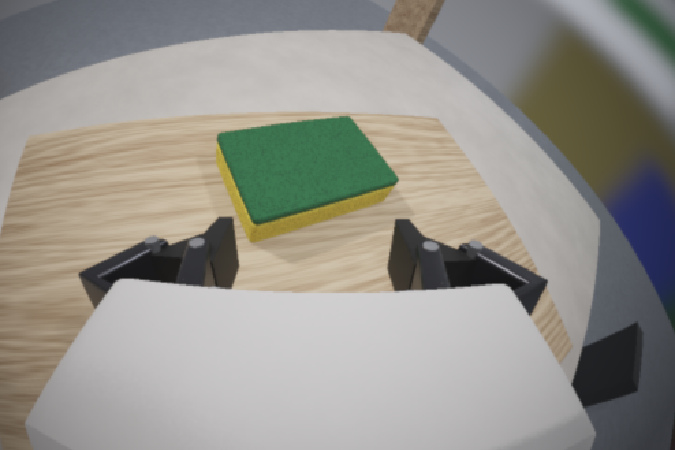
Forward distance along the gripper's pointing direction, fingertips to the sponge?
The sponge: 8.8 centimetres.
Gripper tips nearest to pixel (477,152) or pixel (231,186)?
Pixel (231,186) is nearest.
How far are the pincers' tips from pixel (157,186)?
About 13.3 centimetres from pixel (157,186).
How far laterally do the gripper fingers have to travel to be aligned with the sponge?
Approximately 0.9 centimetres to the left.
